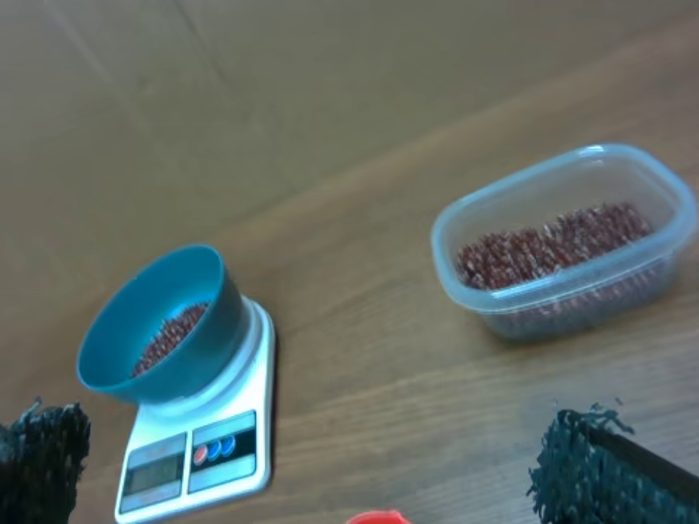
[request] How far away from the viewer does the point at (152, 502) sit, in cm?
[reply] around 38.6 cm
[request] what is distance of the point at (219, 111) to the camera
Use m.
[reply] around 0.619 m
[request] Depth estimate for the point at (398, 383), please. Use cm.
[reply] around 38.4 cm
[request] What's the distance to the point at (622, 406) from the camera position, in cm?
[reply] around 30.1 cm
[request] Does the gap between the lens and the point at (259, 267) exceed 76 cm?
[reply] no
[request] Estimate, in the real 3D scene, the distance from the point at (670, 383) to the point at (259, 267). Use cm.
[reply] around 43.6 cm
